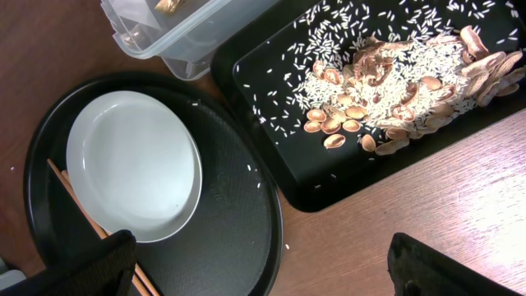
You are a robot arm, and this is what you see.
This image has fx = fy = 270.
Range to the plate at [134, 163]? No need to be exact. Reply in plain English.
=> The image puts the plate at [134, 163] at a depth of 34 cm.
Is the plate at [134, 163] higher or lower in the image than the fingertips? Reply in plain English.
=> In the image, the plate at [134, 163] appears higher than the fingertips.
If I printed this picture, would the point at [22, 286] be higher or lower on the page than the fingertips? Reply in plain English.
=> The point at [22, 286] is lower in the picture.
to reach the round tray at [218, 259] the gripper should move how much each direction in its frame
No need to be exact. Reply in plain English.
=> Getting the fingertips onto the round tray at [218, 259] requires moving 5 cm to the left, 20 cm down and 18 cm forward.
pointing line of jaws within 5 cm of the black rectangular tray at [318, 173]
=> no
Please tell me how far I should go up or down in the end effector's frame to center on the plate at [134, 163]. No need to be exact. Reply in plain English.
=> The up/down offset of the plate at [134, 163] from the tool axis, in the gripper's own frame, is 9 cm down.
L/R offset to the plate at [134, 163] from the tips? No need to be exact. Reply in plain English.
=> The off-center distance of the plate at [134, 163] from the gripper centerline is 16 cm to the left.
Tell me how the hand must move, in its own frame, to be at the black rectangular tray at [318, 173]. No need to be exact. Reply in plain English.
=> The hand-frame displacement from the fingertips to the black rectangular tray at [318, 173] is 6 cm to the right, 8 cm down and 18 cm forward.
